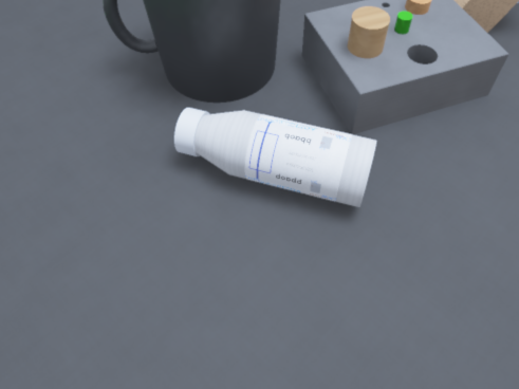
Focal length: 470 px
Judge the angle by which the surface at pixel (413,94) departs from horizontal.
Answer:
~90 degrees
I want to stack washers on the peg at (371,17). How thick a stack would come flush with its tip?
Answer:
~2.4 cm
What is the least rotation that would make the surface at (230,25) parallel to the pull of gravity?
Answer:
~3 degrees
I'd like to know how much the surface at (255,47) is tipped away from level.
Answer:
~87 degrees
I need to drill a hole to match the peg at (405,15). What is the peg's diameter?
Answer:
~1.1 cm
